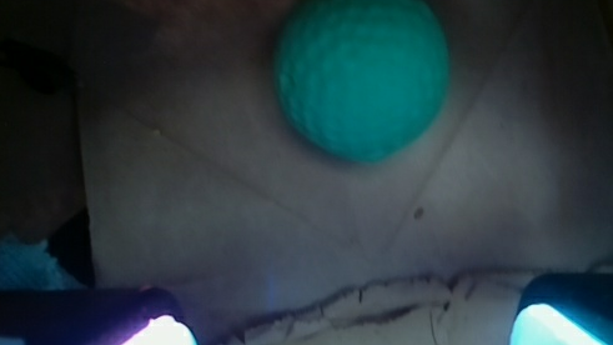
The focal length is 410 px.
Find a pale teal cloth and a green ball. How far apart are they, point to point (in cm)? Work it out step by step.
Pale teal cloth: pixel (10, 264), depth ≈ 9.3 cm
Green ball: pixel (362, 70), depth ≈ 8.8 cm
Gap in the image plane ≈ 9.4 cm
Depth gap = 9.3 - 8.8 = 0.5 cm
Distance = sqrt(gap in the image plane^2 + depth gap^2) = sqrt(9.4^2 + 0.5^2) = 9.4 cm
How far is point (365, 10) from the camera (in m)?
0.09
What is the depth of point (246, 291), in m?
0.12
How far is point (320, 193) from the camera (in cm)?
12.2
